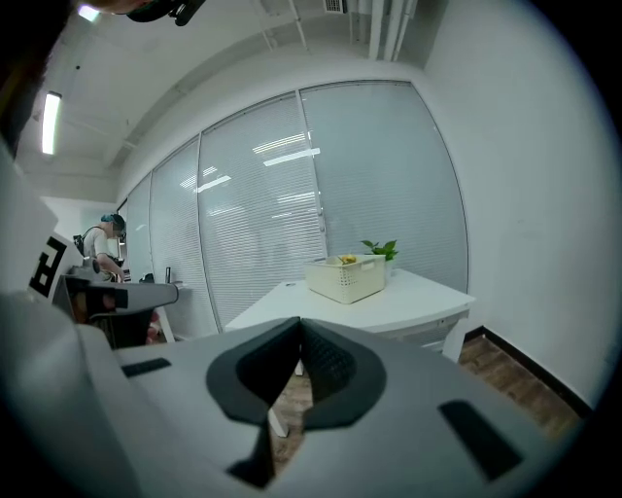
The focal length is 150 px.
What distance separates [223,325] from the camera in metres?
1.180

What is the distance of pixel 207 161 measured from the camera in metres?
1.131

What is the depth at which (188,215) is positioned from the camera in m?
1.188

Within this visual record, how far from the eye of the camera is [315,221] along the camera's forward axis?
38.50 inches

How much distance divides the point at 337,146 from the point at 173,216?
67.87 inches

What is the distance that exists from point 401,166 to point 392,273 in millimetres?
746

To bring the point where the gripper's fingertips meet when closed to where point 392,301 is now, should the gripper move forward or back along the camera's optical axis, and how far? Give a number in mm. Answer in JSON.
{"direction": "forward", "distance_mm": 345}

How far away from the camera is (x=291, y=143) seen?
0.981 m

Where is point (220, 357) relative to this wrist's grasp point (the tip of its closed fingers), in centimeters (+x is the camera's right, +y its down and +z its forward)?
(-3.4, -0.1, -5.2)

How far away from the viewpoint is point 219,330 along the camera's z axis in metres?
1.182

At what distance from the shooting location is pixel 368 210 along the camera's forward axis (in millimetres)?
908

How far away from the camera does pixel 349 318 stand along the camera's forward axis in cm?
39.9

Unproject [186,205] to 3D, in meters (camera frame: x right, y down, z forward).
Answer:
(-1.200, -0.427, 1.190)

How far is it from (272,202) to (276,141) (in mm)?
516

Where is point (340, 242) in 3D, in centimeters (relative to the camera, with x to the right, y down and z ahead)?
(22.5, -3.9, 95.3)

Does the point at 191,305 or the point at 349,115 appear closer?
the point at 349,115

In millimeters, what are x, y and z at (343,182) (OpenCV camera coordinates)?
(251, -449, 929)

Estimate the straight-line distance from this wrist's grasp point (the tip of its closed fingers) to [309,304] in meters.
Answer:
0.469

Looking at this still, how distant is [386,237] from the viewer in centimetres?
89.5

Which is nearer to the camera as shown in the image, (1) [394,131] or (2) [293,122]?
(1) [394,131]

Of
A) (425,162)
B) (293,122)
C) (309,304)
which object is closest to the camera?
(309,304)

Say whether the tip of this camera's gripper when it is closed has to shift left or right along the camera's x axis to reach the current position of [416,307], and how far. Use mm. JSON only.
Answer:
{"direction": "right", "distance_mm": 342}

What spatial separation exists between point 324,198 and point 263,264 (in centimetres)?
63.7

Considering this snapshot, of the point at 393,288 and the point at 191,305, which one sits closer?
the point at 393,288

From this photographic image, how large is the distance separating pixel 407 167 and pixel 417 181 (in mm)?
118

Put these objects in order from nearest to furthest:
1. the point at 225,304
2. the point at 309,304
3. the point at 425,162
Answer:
the point at 309,304 → the point at 425,162 → the point at 225,304

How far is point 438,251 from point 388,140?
0.878 metres
